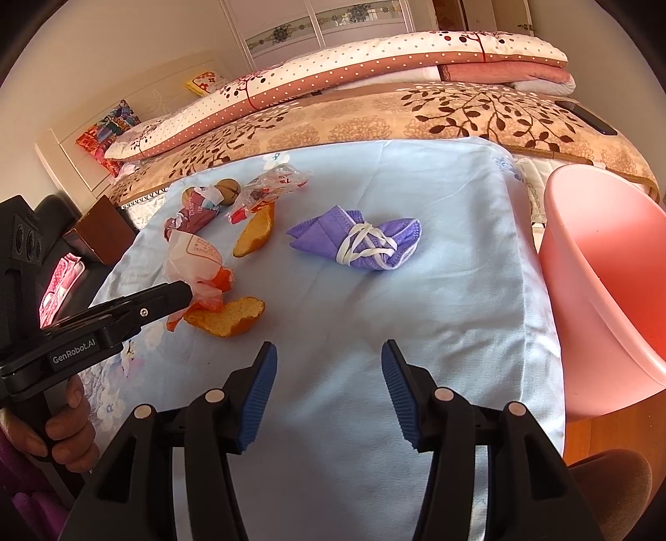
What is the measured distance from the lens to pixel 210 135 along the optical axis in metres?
0.599

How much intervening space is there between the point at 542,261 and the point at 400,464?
16.7 cm

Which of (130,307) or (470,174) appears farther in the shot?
(470,174)

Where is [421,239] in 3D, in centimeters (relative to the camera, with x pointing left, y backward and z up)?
(-6.6, -17.9, 3.2)

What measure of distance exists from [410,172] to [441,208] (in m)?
0.065

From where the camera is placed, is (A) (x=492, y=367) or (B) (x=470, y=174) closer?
(A) (x=492, y=367)

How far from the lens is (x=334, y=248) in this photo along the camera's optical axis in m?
0.175

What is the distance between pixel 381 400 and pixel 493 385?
0.058m

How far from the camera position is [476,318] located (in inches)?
5.02

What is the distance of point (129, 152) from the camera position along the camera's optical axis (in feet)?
2.540

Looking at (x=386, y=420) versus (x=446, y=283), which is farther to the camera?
(x=446, y=283)

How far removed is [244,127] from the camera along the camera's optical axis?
20.55 inches

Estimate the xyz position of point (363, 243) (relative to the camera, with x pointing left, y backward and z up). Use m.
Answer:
(-0.021, -0.167, 0.026)

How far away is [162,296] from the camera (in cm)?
13.5

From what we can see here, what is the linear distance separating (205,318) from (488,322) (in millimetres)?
185

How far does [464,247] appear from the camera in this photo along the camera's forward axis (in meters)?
0.164

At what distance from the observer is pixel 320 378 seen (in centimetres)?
13.6

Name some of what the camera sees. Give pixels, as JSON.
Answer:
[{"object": "pink bin", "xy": [602, 267]}]
